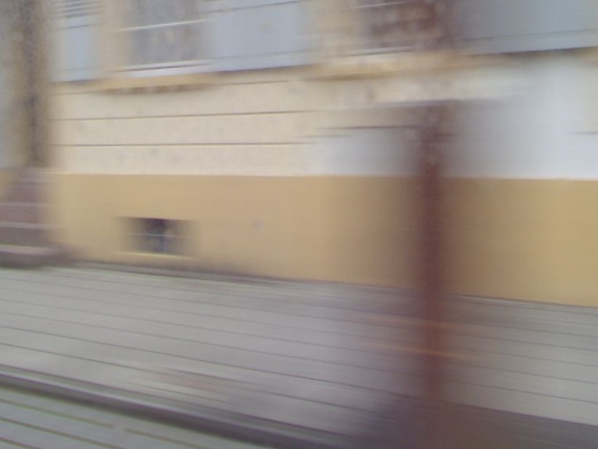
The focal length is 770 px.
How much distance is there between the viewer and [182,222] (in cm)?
760

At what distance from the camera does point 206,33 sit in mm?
7093

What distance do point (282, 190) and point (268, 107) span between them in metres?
0.73

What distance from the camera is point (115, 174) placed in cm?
784

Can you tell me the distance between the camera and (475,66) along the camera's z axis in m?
2.96

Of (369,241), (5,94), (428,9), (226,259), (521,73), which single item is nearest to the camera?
(428,9)

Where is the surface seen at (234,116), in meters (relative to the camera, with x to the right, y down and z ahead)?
(-0.61, -0.98, 7.13)

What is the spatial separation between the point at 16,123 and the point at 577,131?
668cm

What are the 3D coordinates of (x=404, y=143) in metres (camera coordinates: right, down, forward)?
(0.41, -0.31, 3.05)

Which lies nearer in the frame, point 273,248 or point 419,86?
point 419,86

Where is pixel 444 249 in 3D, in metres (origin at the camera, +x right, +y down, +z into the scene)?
(0.55, 0.09, 3.02)

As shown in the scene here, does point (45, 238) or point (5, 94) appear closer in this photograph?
point (45, 238)

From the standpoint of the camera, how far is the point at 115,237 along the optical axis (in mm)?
7897

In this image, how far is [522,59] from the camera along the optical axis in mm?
6089

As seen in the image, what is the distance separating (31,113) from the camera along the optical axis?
949cm

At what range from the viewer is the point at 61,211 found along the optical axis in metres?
8.18

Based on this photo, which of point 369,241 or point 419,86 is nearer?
point 419,86

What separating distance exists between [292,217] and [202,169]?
1.07m

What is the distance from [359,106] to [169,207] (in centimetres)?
216

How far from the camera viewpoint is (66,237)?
26.9 feet

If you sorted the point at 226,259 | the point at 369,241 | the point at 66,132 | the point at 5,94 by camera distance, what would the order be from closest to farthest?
the point at 369,241 < the point at 226,259 < the point at 66,132 < the point at 5,94

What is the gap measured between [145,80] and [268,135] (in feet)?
4.79

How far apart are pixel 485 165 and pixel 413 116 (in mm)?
331
